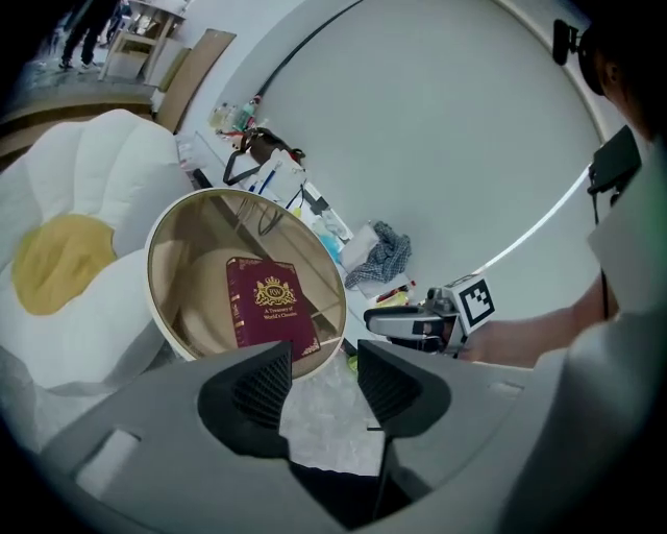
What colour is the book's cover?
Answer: Dark red with gold
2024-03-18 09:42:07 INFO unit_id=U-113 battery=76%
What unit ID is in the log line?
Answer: The unit ID in the log line is U-113.
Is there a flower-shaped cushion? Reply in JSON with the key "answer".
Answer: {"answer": "yes"}
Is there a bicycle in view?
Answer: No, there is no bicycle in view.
What's the distance to the book at column 270, row 306 from the camera position?
Answer: It's 29 cm away.
